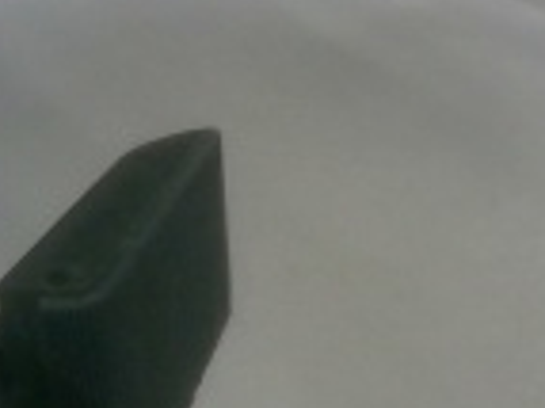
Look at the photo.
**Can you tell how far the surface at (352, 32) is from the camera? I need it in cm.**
Approximately 30.8 centimetres.

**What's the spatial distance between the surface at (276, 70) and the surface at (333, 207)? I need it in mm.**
Approximately 72 millimetres.

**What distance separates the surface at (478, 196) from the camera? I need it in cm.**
Approximately 24.1 centimetres.

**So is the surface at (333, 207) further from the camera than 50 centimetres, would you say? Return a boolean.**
False

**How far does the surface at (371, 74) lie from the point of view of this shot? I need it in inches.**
Approximately 11.3 inches.

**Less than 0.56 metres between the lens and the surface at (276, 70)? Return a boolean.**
True

